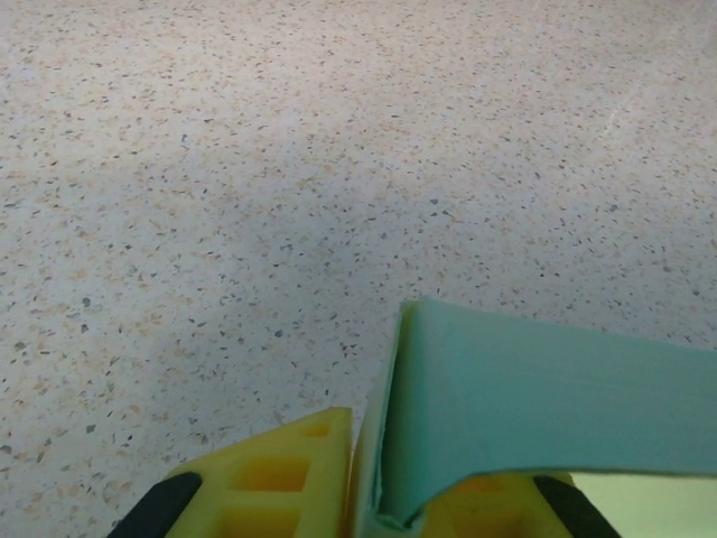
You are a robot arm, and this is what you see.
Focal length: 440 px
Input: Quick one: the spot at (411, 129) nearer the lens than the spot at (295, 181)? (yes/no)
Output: no
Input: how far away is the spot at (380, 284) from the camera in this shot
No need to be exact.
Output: 20 centimetres
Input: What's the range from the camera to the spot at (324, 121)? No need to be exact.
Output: 26 centimetres
